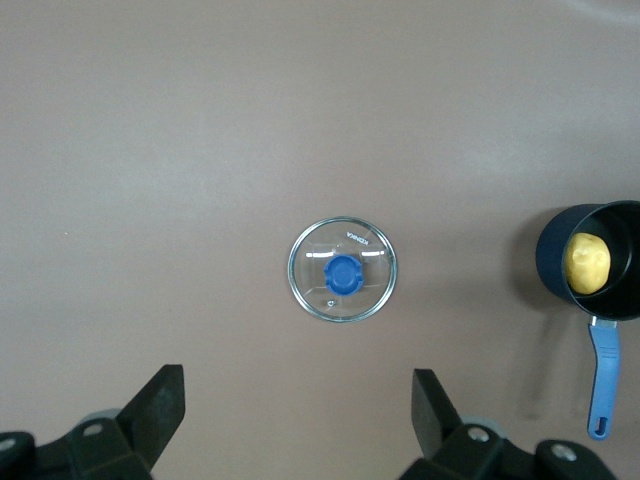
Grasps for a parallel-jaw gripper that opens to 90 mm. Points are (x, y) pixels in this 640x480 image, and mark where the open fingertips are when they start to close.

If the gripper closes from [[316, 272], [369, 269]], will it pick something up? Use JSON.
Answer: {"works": true}

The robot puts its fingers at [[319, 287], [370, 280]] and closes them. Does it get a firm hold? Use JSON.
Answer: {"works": true}

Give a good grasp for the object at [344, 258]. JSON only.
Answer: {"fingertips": [[318, 277], [366, 266]]}

